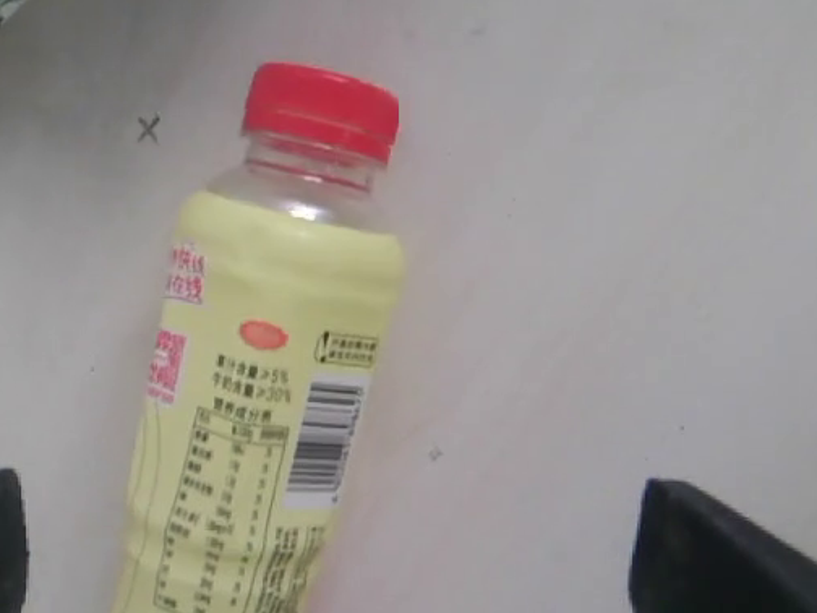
Which lateral direction increases the gripper's distance from the red label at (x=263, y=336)?
[a] right
[b] left
Answer: [a] right
hey, is the yellow-labelled bottle to the right of the gripper right now?
[a] No
[b] Yes
Answer: [a] No
Does forward motion of 2 inches put the gripper's fingertips on the far side of the point level with the yellow-labelled bottle?
[a] Yes
[b] No
Answer: [b] No
